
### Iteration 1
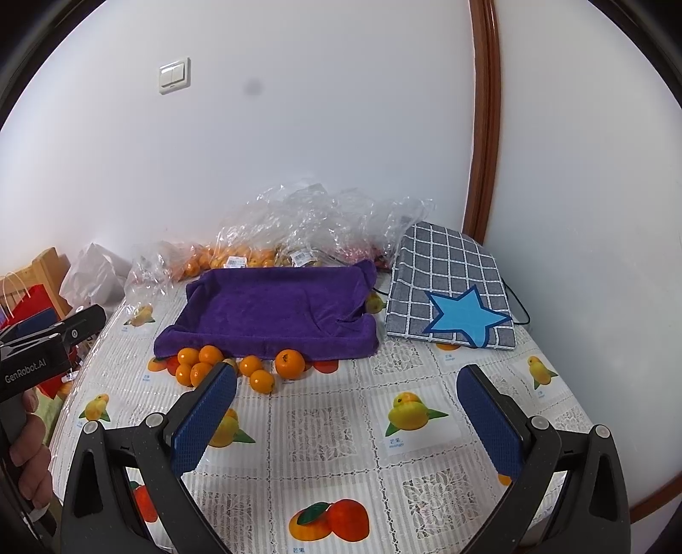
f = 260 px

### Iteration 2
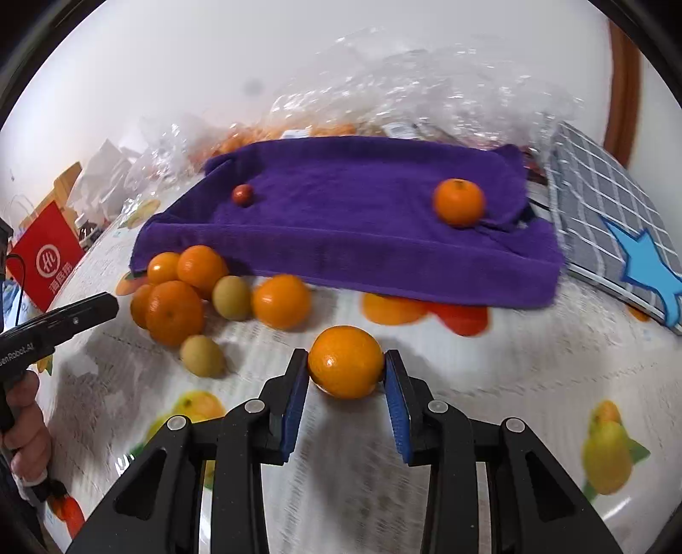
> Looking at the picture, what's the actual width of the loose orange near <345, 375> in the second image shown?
1.3 inches
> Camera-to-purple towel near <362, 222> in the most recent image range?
8.4 inches
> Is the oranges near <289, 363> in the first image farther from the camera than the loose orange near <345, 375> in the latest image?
yep
